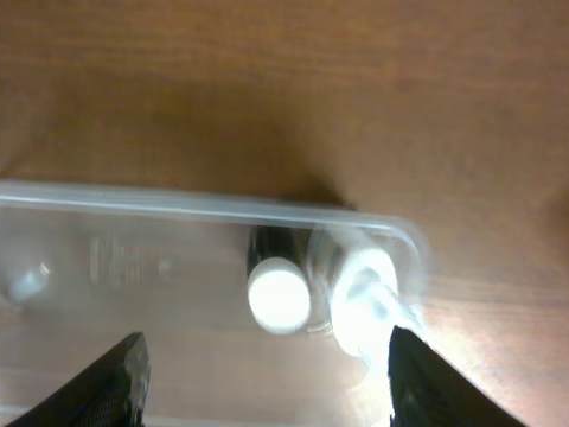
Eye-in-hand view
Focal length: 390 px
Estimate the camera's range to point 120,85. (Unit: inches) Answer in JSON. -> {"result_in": 10.6}
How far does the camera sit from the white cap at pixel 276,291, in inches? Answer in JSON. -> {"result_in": 7.4}
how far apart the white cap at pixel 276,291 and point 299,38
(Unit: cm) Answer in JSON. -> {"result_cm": 18.5}
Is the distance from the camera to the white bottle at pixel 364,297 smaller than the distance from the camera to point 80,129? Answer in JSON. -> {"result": true}
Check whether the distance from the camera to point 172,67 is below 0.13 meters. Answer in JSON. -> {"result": false}
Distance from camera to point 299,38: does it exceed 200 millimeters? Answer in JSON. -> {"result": true}
